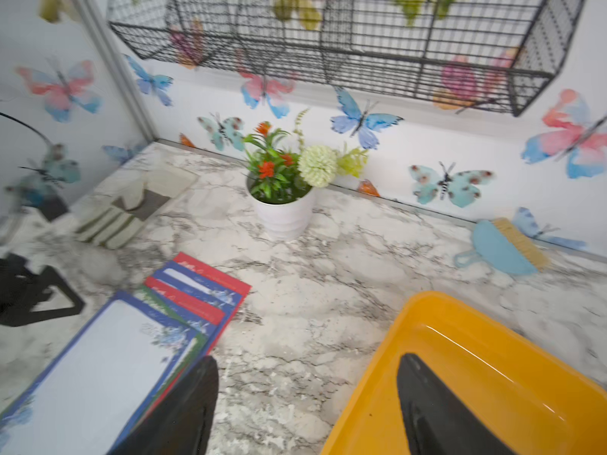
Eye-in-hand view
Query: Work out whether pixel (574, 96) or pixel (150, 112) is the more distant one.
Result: pixel (150, 112)
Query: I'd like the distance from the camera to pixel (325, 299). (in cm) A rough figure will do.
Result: 43
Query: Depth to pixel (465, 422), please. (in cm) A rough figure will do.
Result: 6
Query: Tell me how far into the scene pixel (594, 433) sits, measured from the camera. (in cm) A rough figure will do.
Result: 29
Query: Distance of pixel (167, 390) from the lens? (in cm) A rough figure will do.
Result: 35
